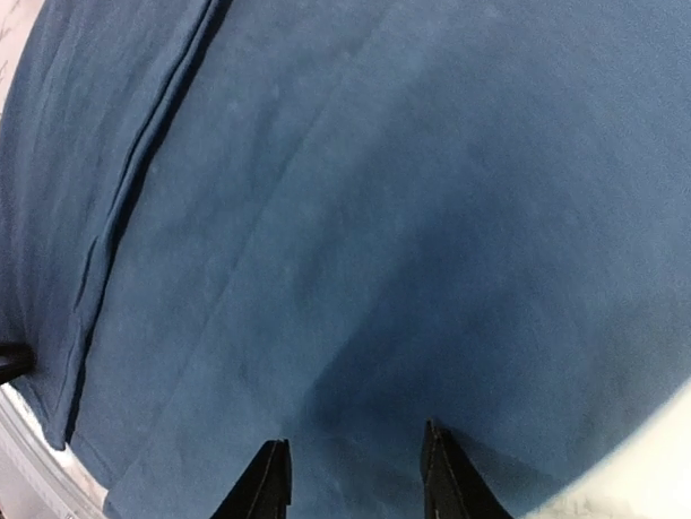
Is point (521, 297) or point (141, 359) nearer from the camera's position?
point (521, 297)

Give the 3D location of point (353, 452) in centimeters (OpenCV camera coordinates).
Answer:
(0.2, 5.6, 10.5)

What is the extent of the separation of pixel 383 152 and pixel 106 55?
109 millimetres

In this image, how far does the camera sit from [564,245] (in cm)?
7.9

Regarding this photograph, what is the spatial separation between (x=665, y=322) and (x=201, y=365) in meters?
0.133

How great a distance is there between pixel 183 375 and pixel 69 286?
0.069 metres

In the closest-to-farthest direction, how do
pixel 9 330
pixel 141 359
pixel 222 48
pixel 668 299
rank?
pixel 668 299
pixel 222 48
pixel 141 359
pixel 9 330

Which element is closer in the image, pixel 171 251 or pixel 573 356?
pixel 573 356

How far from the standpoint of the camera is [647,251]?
7.2cm

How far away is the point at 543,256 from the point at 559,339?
0.066 feet

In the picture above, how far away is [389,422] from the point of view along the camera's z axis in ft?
0.325

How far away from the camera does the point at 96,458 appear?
159 mm

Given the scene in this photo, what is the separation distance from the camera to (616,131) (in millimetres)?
70

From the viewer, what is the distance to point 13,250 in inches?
5.96

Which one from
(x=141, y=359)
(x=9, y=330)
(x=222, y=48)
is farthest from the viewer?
(x=9, y=330)

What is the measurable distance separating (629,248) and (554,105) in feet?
0.121

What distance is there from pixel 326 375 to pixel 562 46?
0.102 m

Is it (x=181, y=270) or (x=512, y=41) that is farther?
(x=181, y=270)

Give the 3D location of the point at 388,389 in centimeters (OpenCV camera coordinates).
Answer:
(1.1, 3.4, 9.8)

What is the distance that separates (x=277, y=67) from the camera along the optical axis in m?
0.093

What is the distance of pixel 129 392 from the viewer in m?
0.136

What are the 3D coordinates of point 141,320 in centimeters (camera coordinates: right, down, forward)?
(-7.2, 2.2, 12.4)

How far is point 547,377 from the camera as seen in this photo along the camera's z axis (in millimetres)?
82
